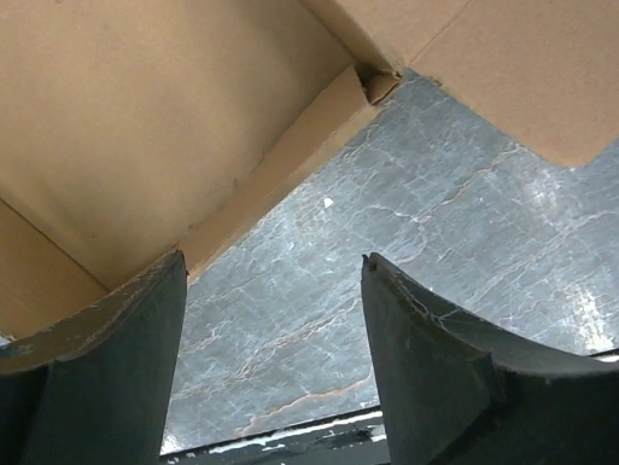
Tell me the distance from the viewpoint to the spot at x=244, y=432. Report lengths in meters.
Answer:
0.292 meters.
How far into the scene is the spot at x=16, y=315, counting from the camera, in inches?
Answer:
8.0 inches.
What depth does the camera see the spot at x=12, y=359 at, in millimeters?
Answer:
68 millimeters.
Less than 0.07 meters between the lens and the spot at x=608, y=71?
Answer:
Nope.
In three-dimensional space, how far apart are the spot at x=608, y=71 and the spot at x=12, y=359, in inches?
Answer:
6.0 inches.
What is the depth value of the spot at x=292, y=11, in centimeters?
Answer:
18.2 centimeters.
